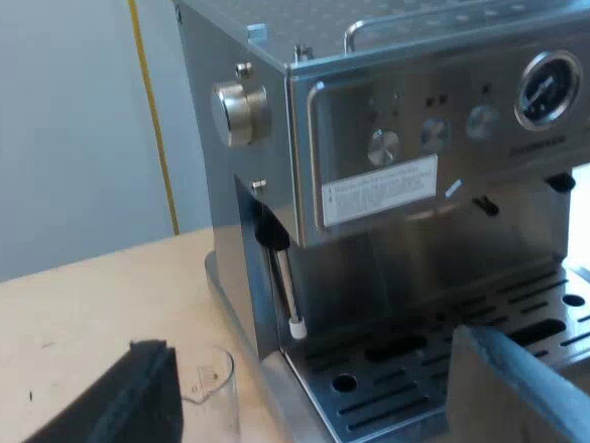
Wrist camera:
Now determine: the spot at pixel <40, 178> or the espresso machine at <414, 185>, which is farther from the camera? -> spot at pixel <40, 178>
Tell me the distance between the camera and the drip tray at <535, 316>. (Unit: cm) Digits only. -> 51.9
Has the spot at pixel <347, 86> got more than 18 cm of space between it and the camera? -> yes
